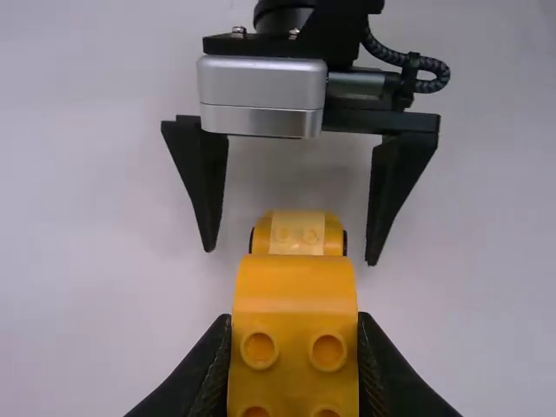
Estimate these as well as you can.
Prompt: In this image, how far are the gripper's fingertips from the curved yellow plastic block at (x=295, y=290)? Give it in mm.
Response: 15 millimeters

